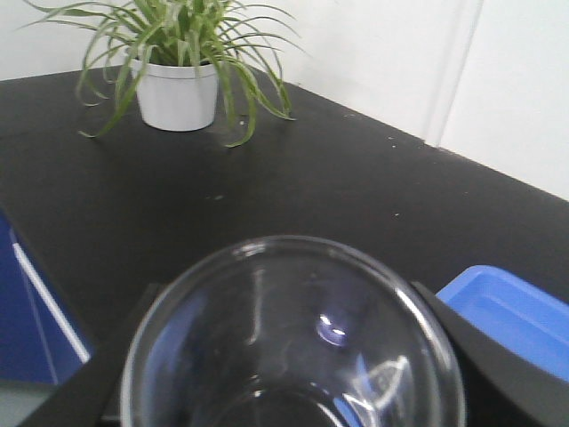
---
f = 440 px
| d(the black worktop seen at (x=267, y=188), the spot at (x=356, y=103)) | 17.1 inches |
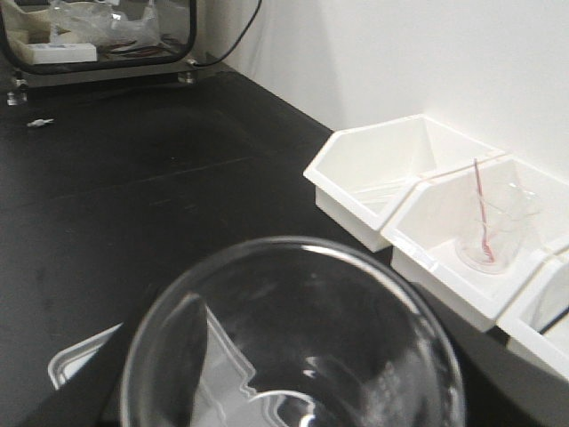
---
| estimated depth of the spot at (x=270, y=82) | 41.1 inches |
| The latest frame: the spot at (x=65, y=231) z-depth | 23.5 inches |
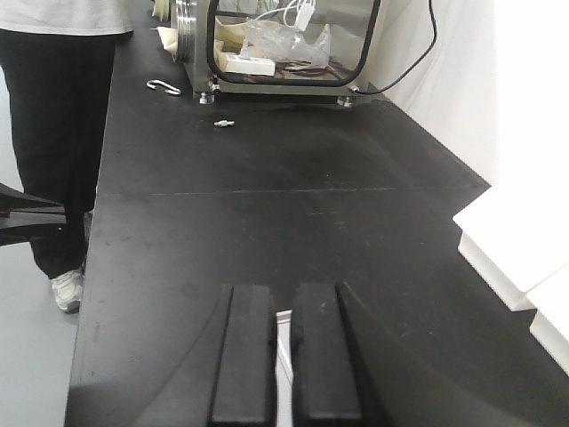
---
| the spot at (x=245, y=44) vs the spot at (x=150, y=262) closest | the spot at (x=150, y=262) |
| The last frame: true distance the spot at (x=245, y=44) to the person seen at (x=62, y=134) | 23.1 inches |
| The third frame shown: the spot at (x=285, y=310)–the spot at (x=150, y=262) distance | 7.8 inches |
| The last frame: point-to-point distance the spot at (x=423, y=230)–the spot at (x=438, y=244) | 1.4 inches |
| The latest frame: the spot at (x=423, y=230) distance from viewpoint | 29.9 inches |
